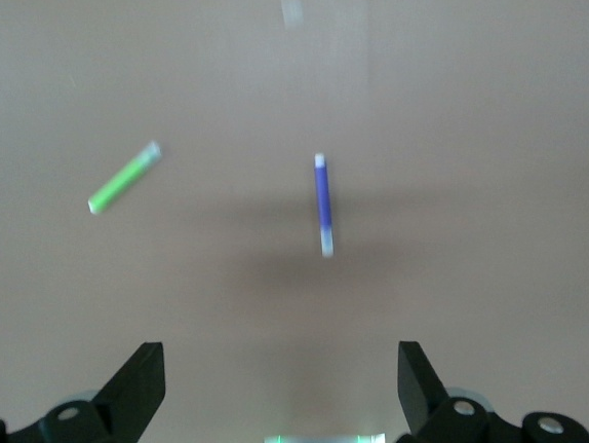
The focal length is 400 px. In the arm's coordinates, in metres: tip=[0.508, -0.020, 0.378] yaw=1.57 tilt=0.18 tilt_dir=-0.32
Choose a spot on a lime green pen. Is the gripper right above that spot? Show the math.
Lime green pen: pixel (147, 157)
Spot straight below the gripper: (314, 174)
Offset right in the picture ≈ -0.227 m
Offset up in the picture ≈ 0.027 m
Picture right, in the arm's axes = (cos(yaw), sin(yaw)) = (cos(1.57), sin(1.57)) = (0.001, 1.000)
Picture up, in the arm's axes = (-sin(yaw), cos(yaw)) = (-1.000, 0.001)
Move = offset right × picture right + offset up × picture up = -0.227 × (0.001, 1.000) + 0.027 × (-1.000, 0.001) = (-0.027, -0.227) m
New position = tip + move = (0.508, -0.020) + (-0.027, -0.227) = (0.481, -0.247) m
Distance to move = √((-0.027)² + (-0.227)²) = 0.229 m
Lined up (within 0.02 m)? 0.229 ≥ 0.02, so no
